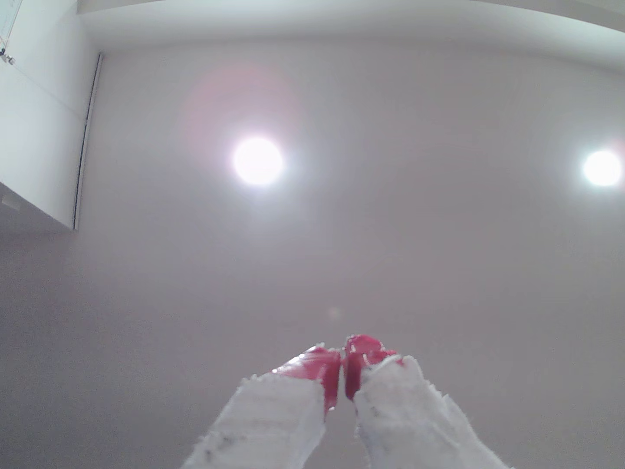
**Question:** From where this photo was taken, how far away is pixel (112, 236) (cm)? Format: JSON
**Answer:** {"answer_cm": 101.6}

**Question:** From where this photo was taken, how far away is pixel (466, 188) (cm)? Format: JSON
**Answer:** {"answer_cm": 102.7}

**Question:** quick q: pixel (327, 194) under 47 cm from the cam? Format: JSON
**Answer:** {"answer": false}

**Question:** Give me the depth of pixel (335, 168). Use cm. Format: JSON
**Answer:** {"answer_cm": 104.0}

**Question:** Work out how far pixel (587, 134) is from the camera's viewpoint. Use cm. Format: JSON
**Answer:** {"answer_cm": 105.0}

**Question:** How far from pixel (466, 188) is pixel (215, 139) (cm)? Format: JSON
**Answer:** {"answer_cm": 51.2}

